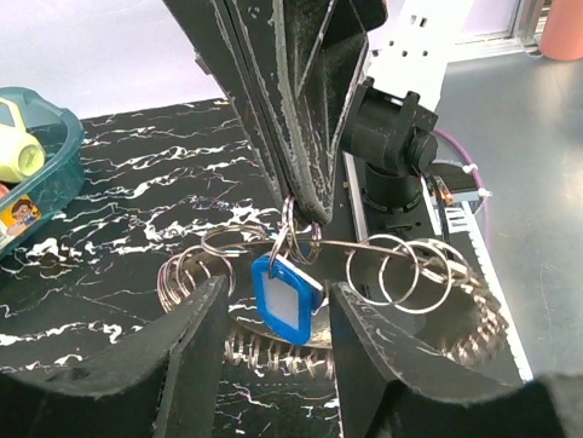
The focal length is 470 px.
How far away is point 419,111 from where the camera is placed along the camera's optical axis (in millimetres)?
427

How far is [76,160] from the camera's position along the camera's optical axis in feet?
2.022

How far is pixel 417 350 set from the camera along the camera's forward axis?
0.091 metres

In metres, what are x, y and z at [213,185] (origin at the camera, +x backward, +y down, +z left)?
(-0.615, -0.043, 0.102)

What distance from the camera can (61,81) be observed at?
75.9 cm

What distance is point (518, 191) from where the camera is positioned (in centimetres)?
54.4

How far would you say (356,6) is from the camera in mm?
167

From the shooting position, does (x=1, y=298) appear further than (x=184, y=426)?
Yes

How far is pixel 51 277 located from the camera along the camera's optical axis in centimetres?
55.2

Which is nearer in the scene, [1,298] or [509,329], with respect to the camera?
[509,329]

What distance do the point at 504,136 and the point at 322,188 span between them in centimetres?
54.1

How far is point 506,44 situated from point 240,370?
2.028ft

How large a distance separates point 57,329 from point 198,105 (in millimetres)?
389

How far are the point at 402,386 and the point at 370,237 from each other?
1.488 ft

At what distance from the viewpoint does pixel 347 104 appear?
167mm

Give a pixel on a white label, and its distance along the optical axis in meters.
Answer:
(284, 305), 0.148 meters

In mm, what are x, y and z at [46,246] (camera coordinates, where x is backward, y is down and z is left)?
(-586, 34, 309)

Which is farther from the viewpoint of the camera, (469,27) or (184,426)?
(469,27)
